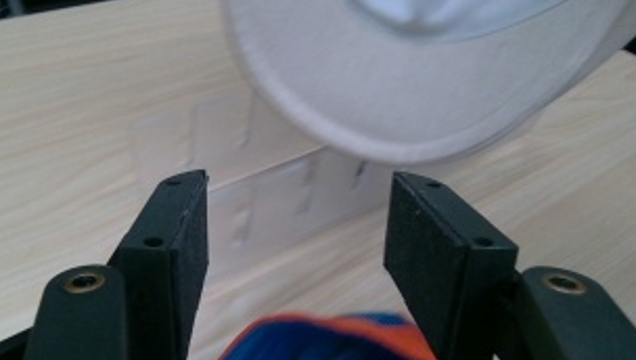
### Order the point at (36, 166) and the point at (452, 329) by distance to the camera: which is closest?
the point at (452, 329)

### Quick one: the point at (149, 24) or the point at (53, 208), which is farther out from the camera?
the point at (149, 24)

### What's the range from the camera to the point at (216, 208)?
198 mm

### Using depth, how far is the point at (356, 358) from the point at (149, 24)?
372 mm

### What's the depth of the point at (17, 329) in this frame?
206 mm

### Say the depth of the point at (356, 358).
196 mm

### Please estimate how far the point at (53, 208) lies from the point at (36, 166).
41 mm

